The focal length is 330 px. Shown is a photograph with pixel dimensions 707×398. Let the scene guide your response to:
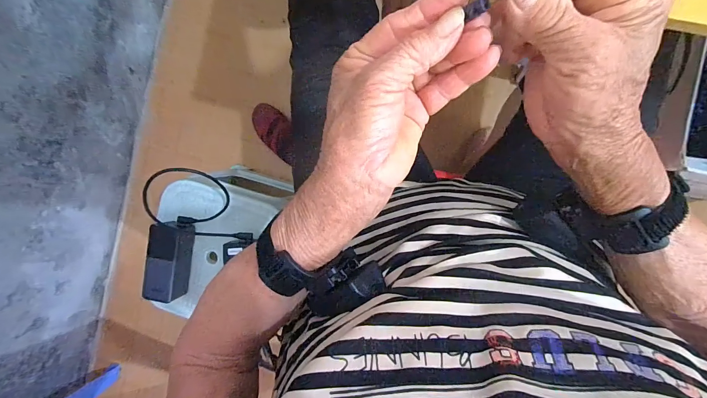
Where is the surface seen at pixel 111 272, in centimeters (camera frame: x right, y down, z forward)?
(-70.0, 21.3, 95.1)

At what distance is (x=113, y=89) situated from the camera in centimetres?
82.7

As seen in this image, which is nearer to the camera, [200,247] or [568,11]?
[568,11]

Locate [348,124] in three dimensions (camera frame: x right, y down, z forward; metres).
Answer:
(-0.002, -0.042, 0.184)

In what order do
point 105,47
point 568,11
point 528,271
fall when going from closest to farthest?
point 568,11
point 528,271
point 105,47

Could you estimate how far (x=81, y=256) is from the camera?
849 millimetres

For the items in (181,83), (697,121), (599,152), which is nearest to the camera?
(599,152)

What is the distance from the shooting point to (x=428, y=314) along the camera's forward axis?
20.0 cm

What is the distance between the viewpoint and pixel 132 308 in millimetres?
1042

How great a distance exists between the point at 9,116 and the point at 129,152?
0.270m

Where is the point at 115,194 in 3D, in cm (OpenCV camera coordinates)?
(-65.4, -1.2, 90.3)

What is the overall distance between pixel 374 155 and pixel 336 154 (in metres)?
0.022

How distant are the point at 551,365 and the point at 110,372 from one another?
1.187 meters

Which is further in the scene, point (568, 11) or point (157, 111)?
point (157, 111)

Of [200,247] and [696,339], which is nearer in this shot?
[696,339]

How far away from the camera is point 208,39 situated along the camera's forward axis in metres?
0.882

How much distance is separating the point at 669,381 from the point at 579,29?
184mm

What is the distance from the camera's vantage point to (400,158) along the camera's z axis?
20.5cm

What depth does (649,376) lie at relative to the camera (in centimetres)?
16.5

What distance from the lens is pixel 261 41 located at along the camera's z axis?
0.851m

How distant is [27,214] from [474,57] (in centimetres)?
95.6

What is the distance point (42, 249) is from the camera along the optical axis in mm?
761

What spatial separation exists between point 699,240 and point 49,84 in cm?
103.1
